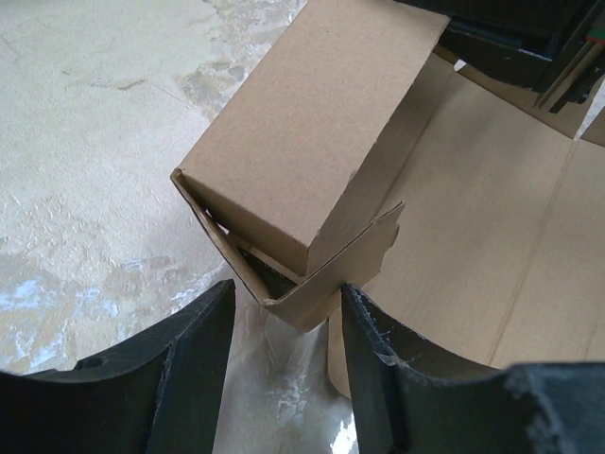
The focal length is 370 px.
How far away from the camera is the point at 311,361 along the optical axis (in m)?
0.178

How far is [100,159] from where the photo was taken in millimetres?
208

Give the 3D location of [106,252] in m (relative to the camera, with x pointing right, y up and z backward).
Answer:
(-0.102, -0.011, -0.184)

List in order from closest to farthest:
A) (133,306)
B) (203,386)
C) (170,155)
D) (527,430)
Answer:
(527,430)
(203,386)
(133,306)
(170,155)

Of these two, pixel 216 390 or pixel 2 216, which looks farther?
pixel 2 216

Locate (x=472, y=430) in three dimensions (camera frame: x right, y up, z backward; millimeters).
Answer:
(19, -24, -43)

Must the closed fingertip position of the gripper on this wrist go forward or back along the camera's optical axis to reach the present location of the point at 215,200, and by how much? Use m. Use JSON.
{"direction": "back", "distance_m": 0.026}

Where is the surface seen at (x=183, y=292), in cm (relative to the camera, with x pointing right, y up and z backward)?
(-6.2, -3.1, -18.2)

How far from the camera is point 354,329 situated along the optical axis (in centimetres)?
11.5

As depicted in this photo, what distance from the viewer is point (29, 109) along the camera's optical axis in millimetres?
215

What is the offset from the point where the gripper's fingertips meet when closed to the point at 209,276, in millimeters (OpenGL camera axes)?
(-43, 1, -40)

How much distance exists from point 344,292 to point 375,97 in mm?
69

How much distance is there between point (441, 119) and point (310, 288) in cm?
18.5

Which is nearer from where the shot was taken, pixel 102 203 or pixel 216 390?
pixel 216 390

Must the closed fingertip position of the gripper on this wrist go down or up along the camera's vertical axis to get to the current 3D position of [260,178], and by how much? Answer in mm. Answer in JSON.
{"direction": "up", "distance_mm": 41}

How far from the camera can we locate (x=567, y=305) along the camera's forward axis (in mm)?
213

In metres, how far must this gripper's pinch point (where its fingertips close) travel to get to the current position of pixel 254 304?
0.044

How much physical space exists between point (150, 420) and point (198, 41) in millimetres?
271

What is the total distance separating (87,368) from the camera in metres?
0.068

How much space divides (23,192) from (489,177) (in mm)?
274

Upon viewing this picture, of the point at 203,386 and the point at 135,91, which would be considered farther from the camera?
the point at 135,91

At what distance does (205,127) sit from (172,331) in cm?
17.0

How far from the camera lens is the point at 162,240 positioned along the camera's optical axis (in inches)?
7.57

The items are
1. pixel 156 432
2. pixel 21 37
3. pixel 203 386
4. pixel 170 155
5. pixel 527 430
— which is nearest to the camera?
pixel 527 430

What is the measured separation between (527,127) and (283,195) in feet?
0.756

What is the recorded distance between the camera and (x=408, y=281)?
207 millimetres

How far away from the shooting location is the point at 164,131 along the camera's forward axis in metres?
0.225
